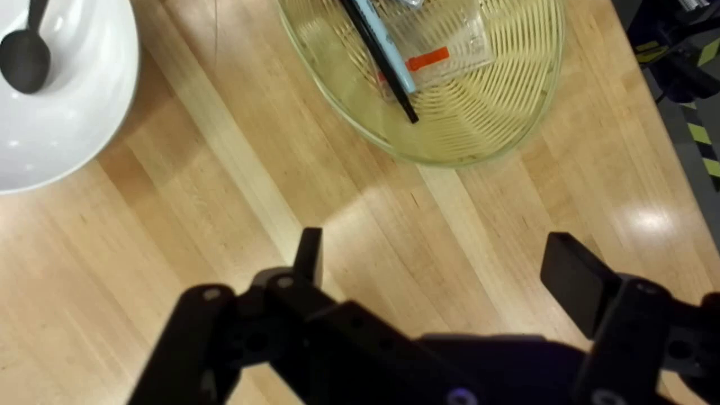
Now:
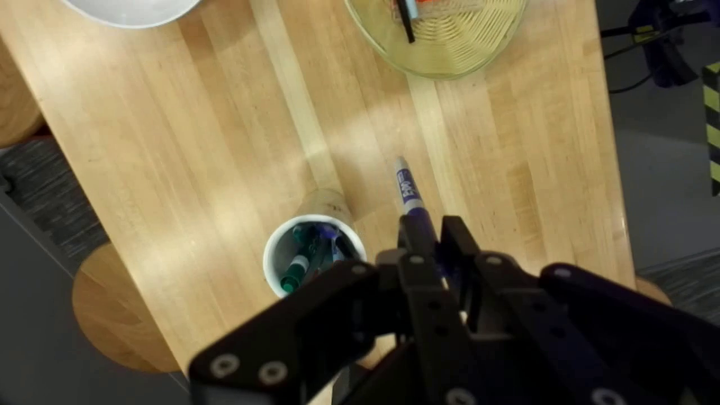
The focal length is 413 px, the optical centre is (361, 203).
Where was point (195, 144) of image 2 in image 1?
[150, 312]
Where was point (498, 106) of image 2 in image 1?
[537, 174]
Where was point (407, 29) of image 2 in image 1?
[405, 107]
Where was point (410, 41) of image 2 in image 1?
[413, 121]
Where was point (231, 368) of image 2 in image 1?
on the gripper
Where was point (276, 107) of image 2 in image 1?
[252, 239]
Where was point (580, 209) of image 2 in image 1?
[670, 277]
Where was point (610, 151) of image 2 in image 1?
[688, 197]
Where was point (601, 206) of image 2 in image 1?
[694, 267]
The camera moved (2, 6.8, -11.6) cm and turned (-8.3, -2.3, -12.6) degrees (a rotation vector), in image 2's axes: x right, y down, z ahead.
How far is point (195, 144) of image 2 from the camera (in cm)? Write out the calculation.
Same point in image 1: (150, 312)
Lens distortion: small
Corrected for the turn = (150, 312) rotated by (8.3, 2.3, 12.6) degrees = (163, 204)
Disparity in y = 204 - 144 = 60 px
Pixels from centre = 204 - 203 = 1 px
Depth = (focal length * move down - pixels from centre * move ahead) / disparity = (413 * 6.8 - 1 * (-11.6)) / 60 = (2808.4 - (-11.6)) / 60 = 2820 / 60 = 47.0 cm
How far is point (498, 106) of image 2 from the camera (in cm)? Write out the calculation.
Same point in image 1: (537, 174)
Lens distortion: small
Corrected for the turn = (537, 174) rotated by (8.3, 2.3, 12.6) degrees = (568, 155)
Disparity in x = 568 - 498 = 70 px
Pixels from centre = 568 - 361 = 207 px
Depth = (focal length * move right - pixels from centre * move ahead) / disparity = (413 * 2 - 207 * (-11.6)) / 70 = (826 - (-2401.2)) / 70 = 3227.2 / 70 = 46.1 cm
